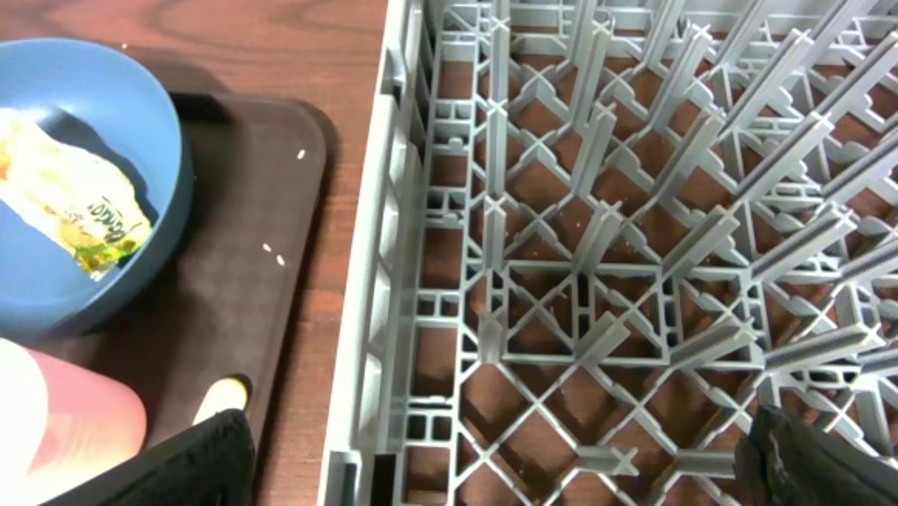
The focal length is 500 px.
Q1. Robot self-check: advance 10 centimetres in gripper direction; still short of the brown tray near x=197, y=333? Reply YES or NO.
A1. YES.

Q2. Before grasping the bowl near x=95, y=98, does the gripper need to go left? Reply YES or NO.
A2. YES.

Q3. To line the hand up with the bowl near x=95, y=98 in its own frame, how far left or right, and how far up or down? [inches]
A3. Move 10.3 inches left and 1.4 inches up.

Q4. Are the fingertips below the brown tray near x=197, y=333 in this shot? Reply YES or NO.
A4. YES.

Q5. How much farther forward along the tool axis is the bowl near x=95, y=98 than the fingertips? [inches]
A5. 10.6 inches.

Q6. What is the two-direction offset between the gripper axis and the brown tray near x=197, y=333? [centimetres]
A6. Move 17.4 centimetres left and 8.7 centimetres down.

